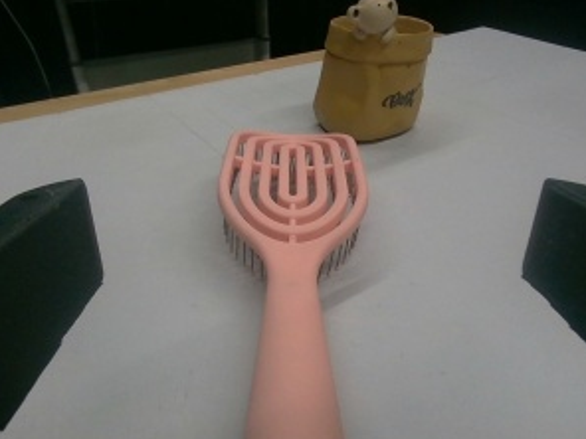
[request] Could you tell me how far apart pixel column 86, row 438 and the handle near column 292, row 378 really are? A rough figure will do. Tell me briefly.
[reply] The distance is about 74 millimeters.
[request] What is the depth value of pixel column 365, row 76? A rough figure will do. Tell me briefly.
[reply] About 299 millimeters.
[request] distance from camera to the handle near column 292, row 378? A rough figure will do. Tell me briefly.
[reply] I'd estimate 125 millimeters.
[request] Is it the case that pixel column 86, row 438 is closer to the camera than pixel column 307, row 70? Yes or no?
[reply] Yes.
